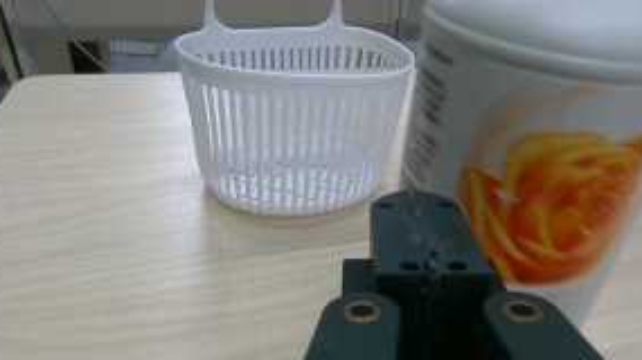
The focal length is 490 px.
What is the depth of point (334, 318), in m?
0.07
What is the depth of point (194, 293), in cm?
24.9
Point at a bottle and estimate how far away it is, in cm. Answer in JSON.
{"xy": [582, 16], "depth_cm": 10.4}
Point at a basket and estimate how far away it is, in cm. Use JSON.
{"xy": [296, 91], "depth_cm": 25.5}
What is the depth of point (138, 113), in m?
0.41
